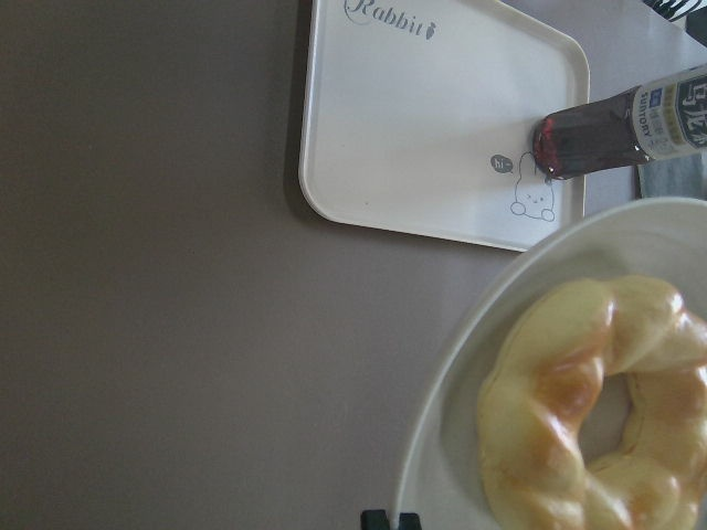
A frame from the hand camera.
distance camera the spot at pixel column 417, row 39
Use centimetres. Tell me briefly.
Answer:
Estimated at 42.5 cm.
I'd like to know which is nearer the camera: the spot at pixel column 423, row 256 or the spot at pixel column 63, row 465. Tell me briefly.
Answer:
Looks like the spot at pixel column 63, row 465.
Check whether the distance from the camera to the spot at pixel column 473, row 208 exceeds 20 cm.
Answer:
Yes
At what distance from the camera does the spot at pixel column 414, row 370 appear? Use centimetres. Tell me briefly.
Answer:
The spot at pixel column 414, row 370 sits about 41.8 cm away.
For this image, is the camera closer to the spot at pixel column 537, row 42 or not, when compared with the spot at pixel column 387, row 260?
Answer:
No
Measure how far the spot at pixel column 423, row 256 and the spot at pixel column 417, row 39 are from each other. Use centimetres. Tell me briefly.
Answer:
Roughly 18.0 cm in a straight line.
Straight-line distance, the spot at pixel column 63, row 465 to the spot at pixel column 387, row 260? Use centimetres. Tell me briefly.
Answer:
Approximately 25.4 cm.
